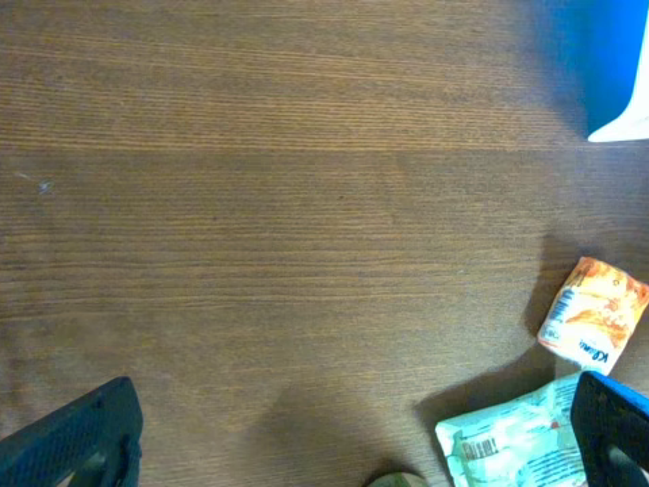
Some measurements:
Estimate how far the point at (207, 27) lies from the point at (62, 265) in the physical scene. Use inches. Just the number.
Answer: 7.2
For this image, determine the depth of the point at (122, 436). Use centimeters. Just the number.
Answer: 9.3
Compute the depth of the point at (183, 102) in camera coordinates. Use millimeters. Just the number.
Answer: 298
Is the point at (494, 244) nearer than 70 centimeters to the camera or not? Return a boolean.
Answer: true
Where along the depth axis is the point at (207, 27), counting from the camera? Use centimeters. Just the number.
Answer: 29.9
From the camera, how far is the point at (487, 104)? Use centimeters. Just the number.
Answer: 31.8
